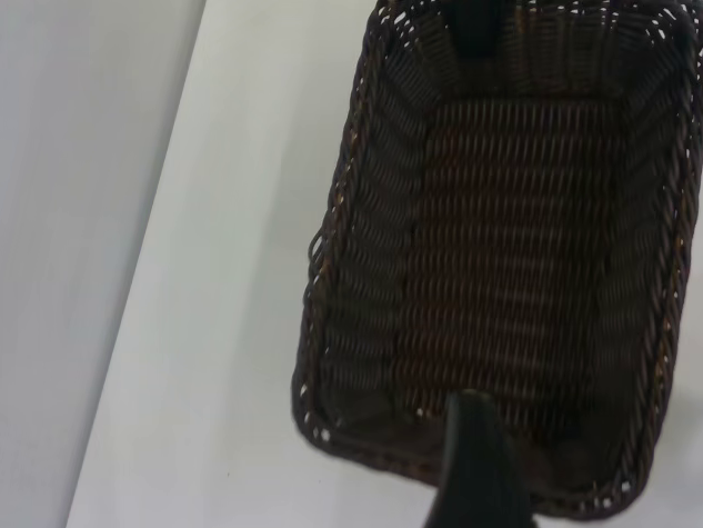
Query: I'd like the distance from the camera to the black basket at pixel 508,252.
Result: Estimated at 56.1cm.
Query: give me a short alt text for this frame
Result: Dark woven basket on a white surface
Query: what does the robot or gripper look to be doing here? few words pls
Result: Reaching over an empty basket
Query: What's the distance from my viewpoint to the spot at pixel 76,219?
Result: Somewhere near 63.2cm.
Query: Along the viewing direction, how far away is the spot at pixel 78,93?
Result: The depth is 60.5cm.
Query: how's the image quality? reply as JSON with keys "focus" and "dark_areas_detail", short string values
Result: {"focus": "somewhat soft", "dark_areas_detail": "low"}
